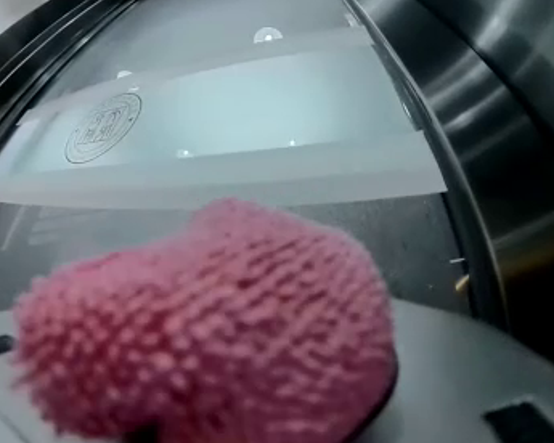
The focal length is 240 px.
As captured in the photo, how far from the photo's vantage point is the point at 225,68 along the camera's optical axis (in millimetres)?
221

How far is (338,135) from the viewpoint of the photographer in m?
0.159

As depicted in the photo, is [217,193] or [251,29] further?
[251,29]

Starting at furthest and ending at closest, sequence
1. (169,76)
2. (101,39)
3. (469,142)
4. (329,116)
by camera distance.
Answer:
(101,39) → (169,76) → (329,116) → (469,142)

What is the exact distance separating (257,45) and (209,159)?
0.568ft

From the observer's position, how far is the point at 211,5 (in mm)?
337

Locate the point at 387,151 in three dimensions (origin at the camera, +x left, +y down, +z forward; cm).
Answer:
(-7.2, -4.2, 14.4)

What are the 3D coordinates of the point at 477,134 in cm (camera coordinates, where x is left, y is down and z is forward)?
(-12.6, -4.5, 12.2)

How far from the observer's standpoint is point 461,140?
12.5cm

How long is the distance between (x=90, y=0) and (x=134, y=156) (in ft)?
3.443

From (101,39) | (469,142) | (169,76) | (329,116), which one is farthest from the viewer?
(101,39)

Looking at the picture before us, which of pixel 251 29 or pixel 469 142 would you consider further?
pixel 251 29

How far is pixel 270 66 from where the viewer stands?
208 mm

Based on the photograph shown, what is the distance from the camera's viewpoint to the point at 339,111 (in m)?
0.168

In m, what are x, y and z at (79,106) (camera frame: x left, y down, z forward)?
(0.305, -0.158, 0.271)

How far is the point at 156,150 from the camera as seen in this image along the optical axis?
0.190 m

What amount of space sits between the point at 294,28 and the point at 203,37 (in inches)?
5.68

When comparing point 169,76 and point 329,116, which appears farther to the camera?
point 169,76

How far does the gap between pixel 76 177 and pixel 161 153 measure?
0.109 m

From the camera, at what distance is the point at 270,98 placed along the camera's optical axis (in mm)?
188

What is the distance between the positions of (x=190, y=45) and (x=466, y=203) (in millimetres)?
367

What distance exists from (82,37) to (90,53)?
0.141 meters

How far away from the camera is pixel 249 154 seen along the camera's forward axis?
0.166 m
